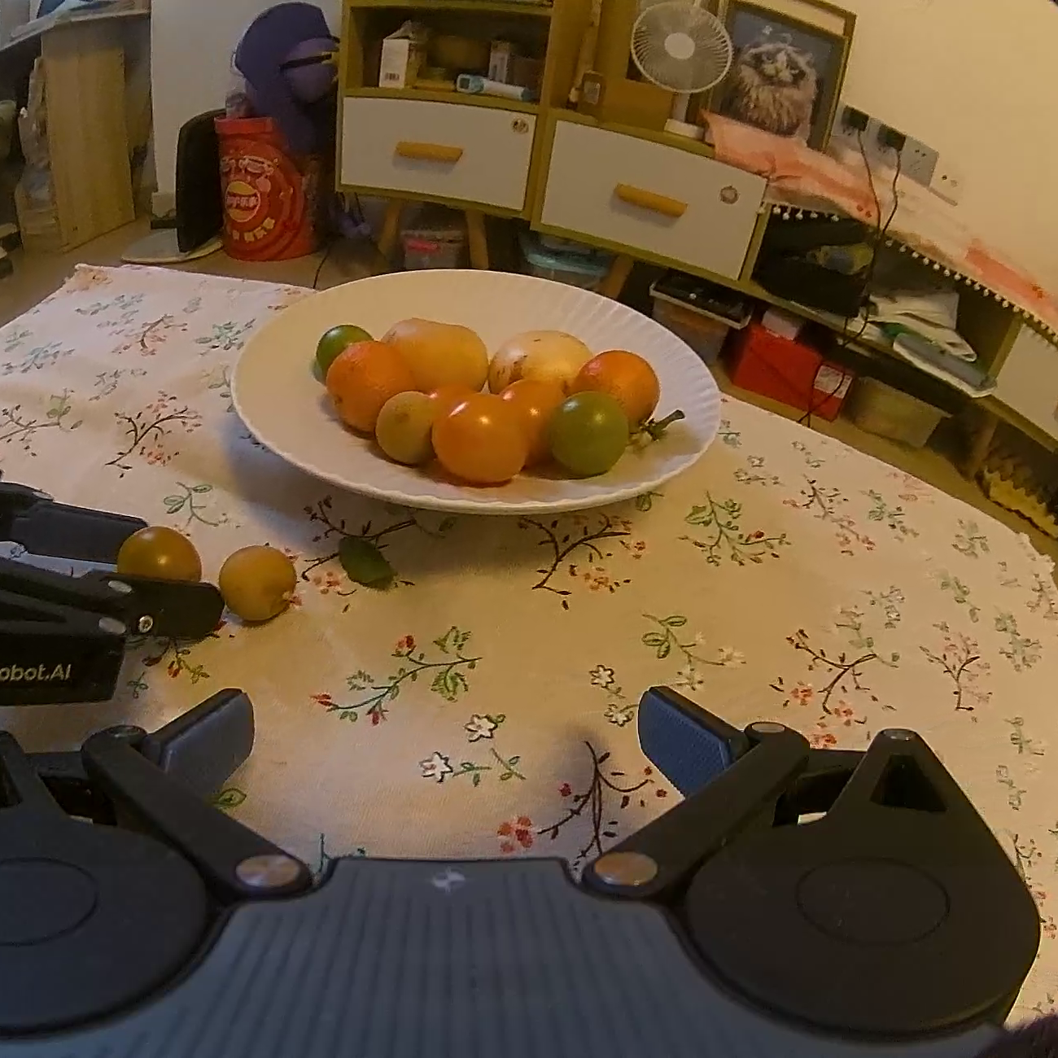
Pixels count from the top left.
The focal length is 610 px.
With the camera held level facing south, which way from centre lies the small yellow-brown round fruit at pixel (258,578), west or east?
East.
If the small yellow-orange round fruit at pixel (367,373) and the tomato at pixel (588,427) swapped places, on which side of the tomato at pixel (588,427) would the small yellow-orange round fruit at pixel (367,373) then be in the image, left or right?
Right.
In image pixel coordinates, with x growing rightward, does the tomato at pixel (588,427) have a larger x value than the small yellow-orange round fruit at pixel (367,373)?
Yes.
After exchanging the two side halves of this picture, would the right half contain the part of the white fruit-filled plate at pixel (281,398)?
Yes.
